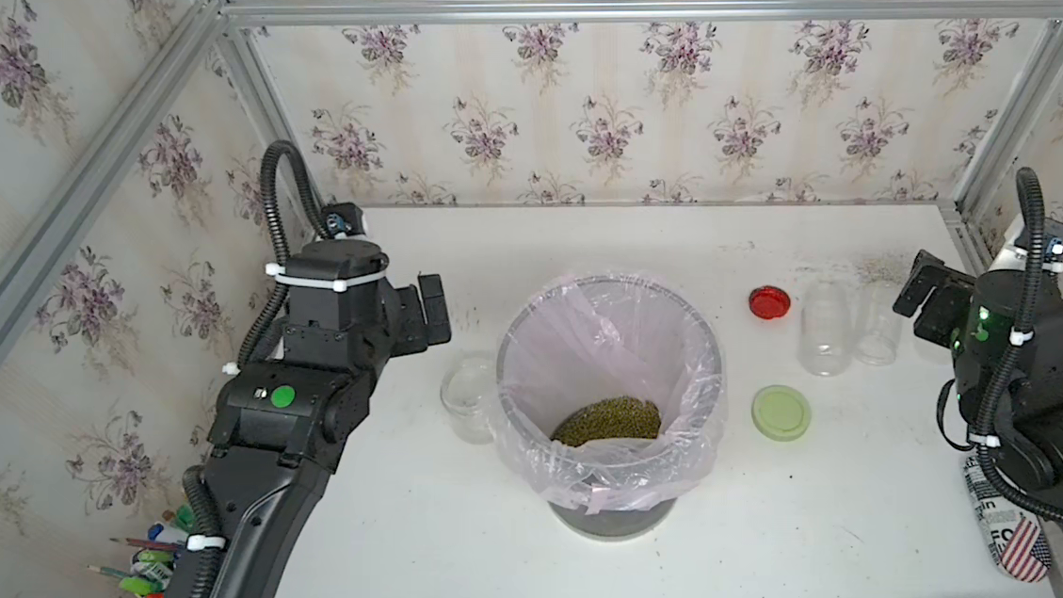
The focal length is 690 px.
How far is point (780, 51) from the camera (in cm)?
106.2
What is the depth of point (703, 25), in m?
1.03
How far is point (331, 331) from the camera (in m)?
0.50
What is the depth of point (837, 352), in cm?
97.5
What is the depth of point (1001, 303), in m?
0.50
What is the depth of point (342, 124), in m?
1.14
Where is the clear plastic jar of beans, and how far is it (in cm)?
(829, 302), 107.5 cm
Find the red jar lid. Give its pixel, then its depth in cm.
(765, 303), 109.4 cm
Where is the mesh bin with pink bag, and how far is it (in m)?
(608, 397), 0.954 m
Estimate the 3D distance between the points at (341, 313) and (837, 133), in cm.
92.6
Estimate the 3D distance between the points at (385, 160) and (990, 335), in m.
1.00
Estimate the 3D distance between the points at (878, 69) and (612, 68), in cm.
42.1
